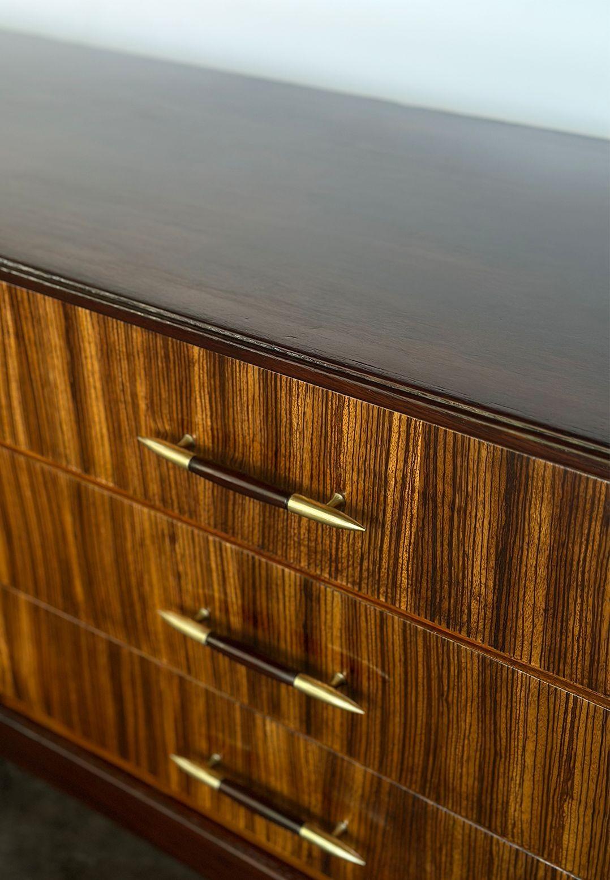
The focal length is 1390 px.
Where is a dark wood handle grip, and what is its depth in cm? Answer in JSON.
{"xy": [237, 481], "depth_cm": 85.6}
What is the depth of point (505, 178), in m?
1.061
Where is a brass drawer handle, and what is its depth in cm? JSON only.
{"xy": [253, 487], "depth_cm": 84.9}
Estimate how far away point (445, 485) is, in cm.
78.4
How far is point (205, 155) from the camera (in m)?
1.078
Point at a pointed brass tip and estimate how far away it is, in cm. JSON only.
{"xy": [322, 513], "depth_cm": 82.5}
